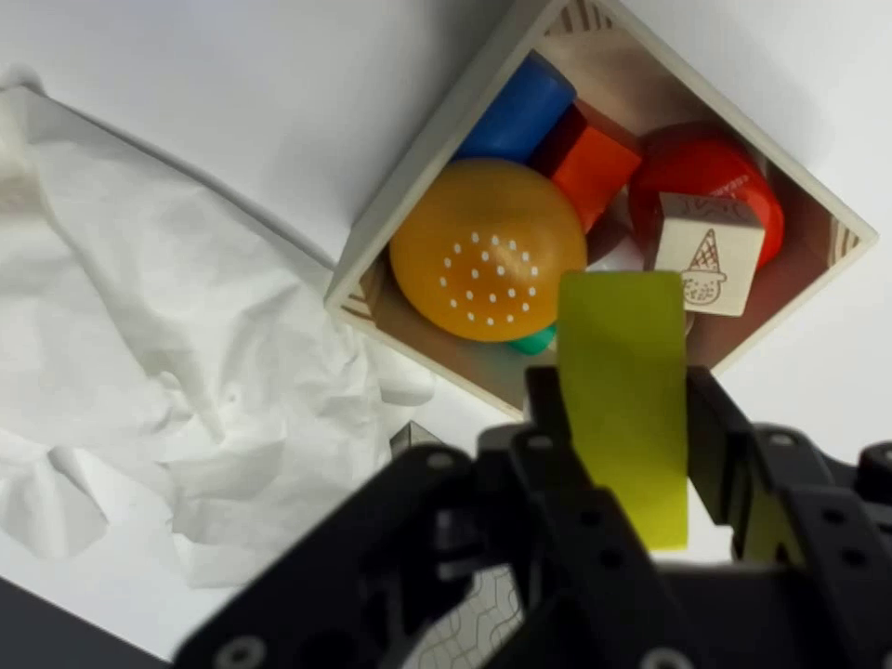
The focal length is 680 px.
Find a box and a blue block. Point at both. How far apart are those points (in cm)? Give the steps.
Box: pixel (356, 294), depth ≈ 22.5 cm
Blue block: pixel (537, 96), depth ≈ 22.5 cm
Difference across the image ≈ 8.9 cm
Depth difference = 22.5 − 22.5 = 0.0 cm
Total distance = √(difference across the image² + depth difference²) = √(8.9² + 0.0²) = 8.9 cm
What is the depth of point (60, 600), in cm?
39.3
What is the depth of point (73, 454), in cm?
31.8
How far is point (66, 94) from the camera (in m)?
0.249
